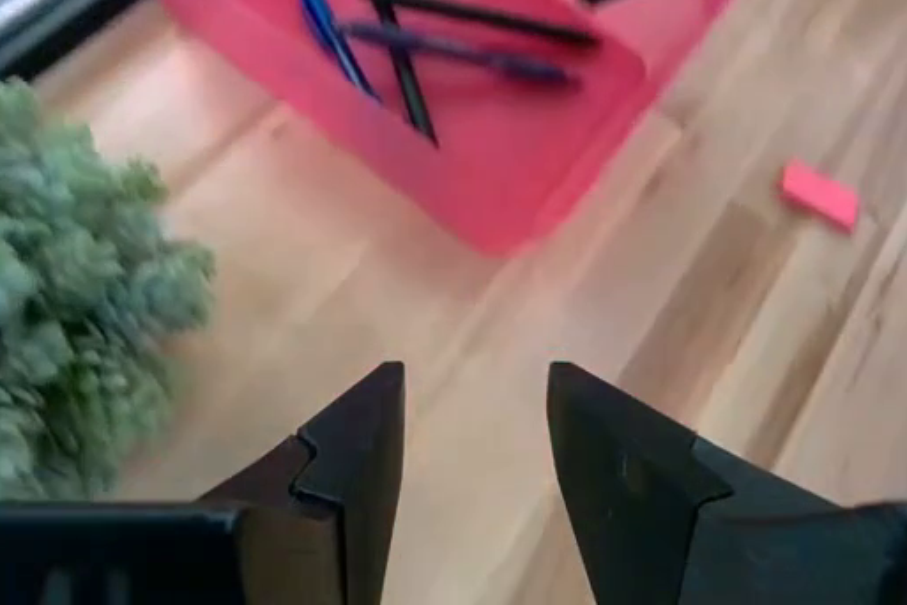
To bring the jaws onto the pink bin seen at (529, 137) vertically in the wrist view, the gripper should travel 2.8cm up.
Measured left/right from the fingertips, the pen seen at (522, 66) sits 3.9cm right.
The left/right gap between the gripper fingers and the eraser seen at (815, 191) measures 21.1cm right.
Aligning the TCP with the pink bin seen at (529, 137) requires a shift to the right.
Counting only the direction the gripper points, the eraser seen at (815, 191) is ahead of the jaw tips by 23.4cm.
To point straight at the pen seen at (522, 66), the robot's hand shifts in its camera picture up.
